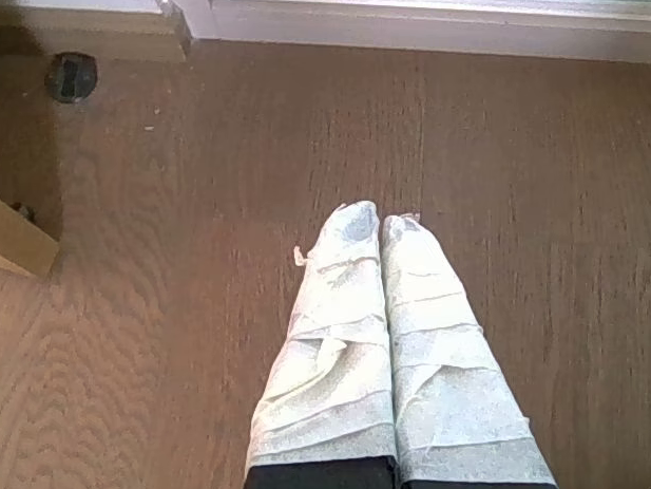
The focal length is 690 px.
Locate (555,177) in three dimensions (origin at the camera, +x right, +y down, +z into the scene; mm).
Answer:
(255, -74, 772)

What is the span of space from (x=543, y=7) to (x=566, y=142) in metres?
0.148

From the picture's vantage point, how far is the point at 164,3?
29.52 inches

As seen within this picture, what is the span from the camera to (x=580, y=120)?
79.1 cm

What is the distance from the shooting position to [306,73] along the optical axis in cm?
81.2

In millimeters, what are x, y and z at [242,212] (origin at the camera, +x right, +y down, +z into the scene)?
(-94, -35, 765)

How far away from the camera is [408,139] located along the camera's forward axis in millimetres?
787

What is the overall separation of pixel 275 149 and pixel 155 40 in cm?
18.7

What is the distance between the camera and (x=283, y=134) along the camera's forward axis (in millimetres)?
791

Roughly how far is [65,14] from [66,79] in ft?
0.263

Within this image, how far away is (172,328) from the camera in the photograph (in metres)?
0.731

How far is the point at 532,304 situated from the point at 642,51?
0.320 metres

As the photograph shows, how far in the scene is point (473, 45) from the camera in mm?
806

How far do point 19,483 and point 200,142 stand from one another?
413 mm

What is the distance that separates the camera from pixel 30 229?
65.9 cm

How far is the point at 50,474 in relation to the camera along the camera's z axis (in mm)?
693

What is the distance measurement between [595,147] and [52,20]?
62.8 centimetres

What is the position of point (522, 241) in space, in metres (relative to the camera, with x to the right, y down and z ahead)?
(0.213, -0.004, 0.752)
